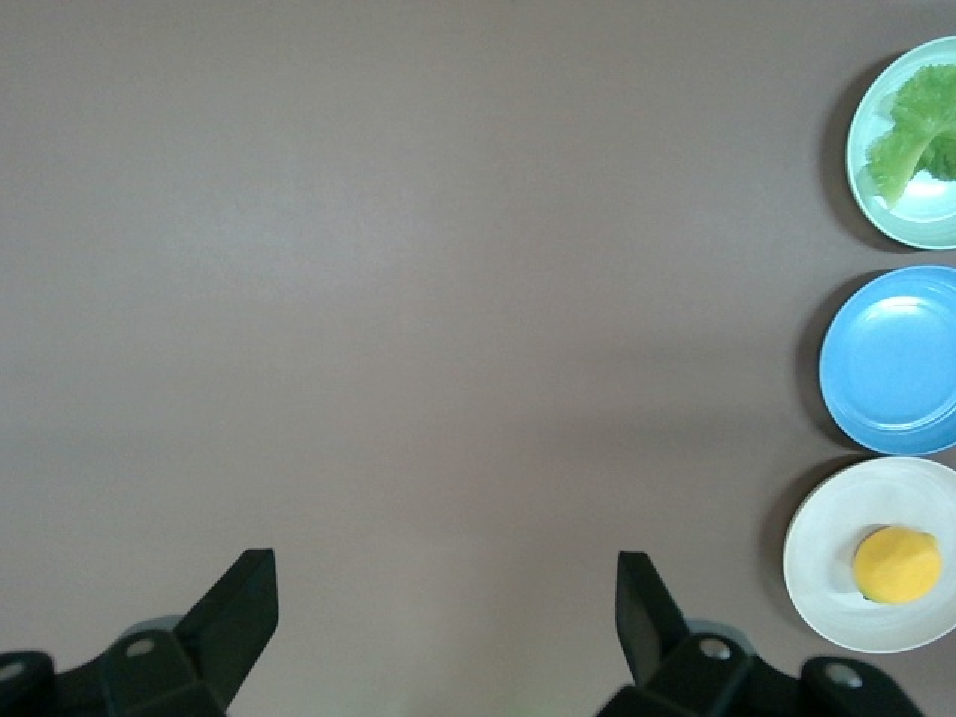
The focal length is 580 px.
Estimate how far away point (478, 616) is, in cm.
65.8
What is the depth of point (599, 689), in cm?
67.0
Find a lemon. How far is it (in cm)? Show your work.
Location: (898, 565)
Edges: (897, 526), (897, 604)
Apparent span = 604 − 526 = 78 px
Physical span ≈ 7.9 cm
Depth = focal length × physical span / apparent span = 580 × 7.9 / 78 = 58.7 cm
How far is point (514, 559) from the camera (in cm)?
64.8
